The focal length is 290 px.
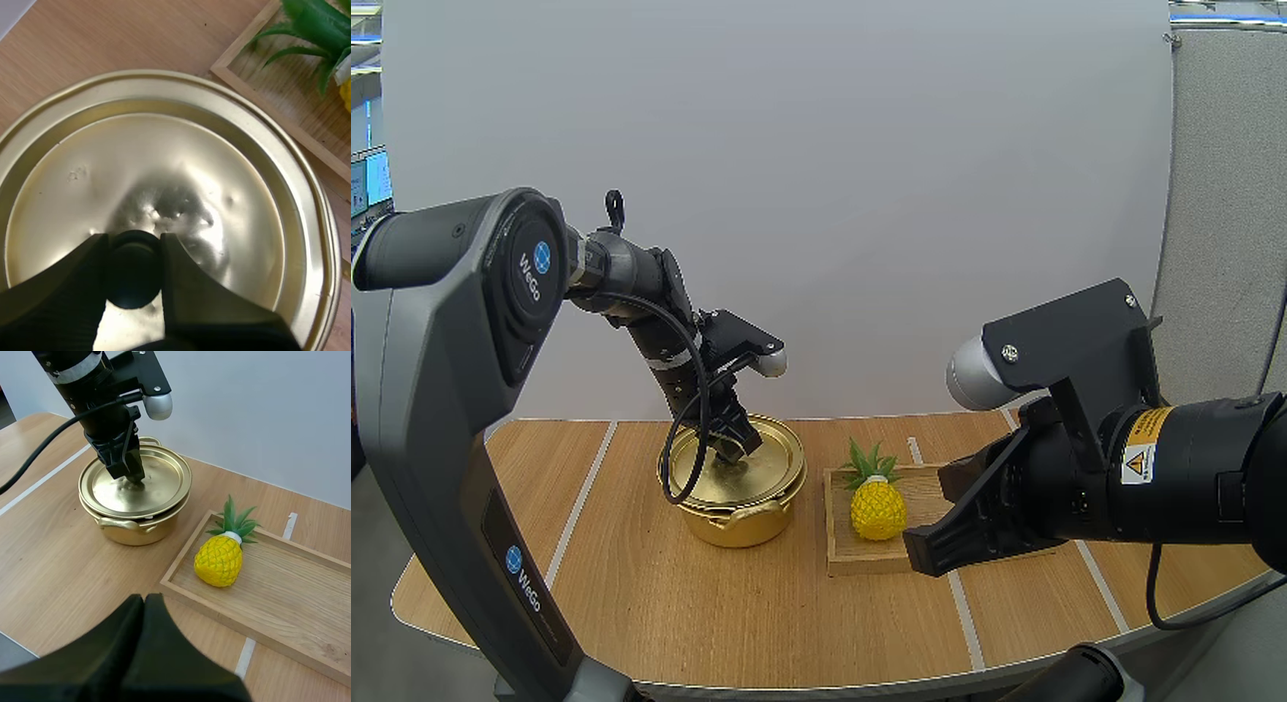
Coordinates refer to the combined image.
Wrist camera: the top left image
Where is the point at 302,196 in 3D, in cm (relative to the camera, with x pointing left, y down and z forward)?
(-5.8, 1.0, 13.3)

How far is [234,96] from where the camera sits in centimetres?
13.3

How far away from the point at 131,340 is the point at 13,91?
0.644 feet

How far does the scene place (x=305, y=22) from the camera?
15.0 cm

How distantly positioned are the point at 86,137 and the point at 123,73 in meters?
0.036

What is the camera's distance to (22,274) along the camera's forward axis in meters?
0.138

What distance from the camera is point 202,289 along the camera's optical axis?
76 mm

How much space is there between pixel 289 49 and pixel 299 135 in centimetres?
5.5

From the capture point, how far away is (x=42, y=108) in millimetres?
132

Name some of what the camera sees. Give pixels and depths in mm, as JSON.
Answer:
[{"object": "lid knob", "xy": [134, 276], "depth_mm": 112}]

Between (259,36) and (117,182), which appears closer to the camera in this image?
(117,182)

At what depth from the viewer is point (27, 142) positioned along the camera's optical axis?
0.132 metres

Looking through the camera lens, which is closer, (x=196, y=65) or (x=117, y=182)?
(x=117, y=182)

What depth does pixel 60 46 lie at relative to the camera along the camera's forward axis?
216 millimetres

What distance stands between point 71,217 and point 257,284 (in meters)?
0.097

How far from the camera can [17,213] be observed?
0.139 metres

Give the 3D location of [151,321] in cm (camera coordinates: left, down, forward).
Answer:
(1.2, 7.1, 13.7)
